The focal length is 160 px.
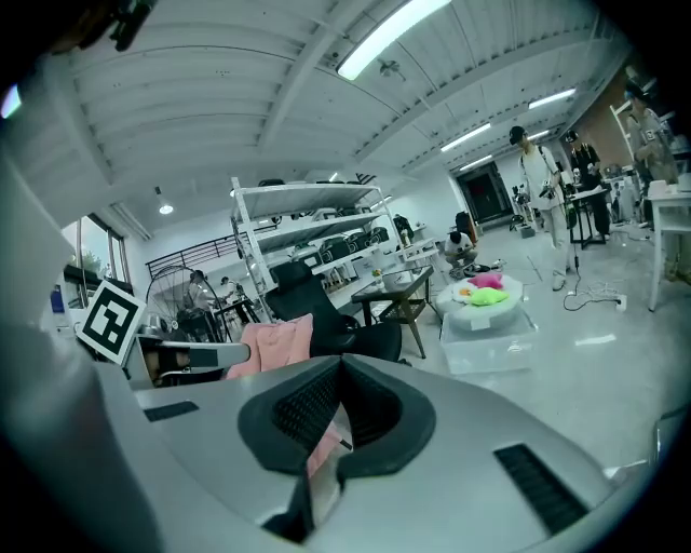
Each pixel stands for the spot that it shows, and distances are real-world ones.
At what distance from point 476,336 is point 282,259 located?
1.788m

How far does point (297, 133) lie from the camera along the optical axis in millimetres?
1766

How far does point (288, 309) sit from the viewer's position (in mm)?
960

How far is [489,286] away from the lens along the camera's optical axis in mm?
1243

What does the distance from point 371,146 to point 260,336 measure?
3347 mm

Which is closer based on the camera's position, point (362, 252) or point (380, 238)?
point (362, 252)

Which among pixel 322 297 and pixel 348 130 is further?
pixel 348 130

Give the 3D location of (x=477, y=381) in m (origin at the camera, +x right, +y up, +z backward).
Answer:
(0.847, -0.685, -0.733)

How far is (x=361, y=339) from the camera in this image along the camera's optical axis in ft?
3.500

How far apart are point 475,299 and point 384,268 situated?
122.5 cm

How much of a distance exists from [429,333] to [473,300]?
1.747 ft

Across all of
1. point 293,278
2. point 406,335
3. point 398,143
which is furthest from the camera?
point 398,143

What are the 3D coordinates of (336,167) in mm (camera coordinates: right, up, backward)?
(-118, 1881, -2619)

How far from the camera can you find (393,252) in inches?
91.10

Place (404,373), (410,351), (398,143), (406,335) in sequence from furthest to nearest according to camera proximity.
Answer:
(398,143) > (406,335) > (410,351) > (404,373)

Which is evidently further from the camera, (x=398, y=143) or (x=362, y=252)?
(x=398, y=143)

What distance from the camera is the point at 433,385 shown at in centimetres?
6.1

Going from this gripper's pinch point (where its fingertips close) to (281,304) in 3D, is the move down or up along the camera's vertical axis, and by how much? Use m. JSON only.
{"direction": "down", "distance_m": 0.136}

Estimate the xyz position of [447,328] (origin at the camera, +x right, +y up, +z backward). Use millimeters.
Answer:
(790, -423, -1071)

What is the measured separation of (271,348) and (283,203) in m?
1.467

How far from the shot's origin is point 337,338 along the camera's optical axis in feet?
2.380

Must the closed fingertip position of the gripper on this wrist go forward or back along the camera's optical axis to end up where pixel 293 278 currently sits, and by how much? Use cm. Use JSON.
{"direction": "forward", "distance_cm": 95.6}

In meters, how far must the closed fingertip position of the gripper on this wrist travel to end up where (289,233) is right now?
1.416

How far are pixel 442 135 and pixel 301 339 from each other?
462.7 cm

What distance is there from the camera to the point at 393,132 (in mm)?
2170

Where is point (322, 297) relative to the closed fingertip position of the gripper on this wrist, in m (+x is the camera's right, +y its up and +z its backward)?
(-0.151, -0.135, -1.119)

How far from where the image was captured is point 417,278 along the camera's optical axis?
126.6 cm
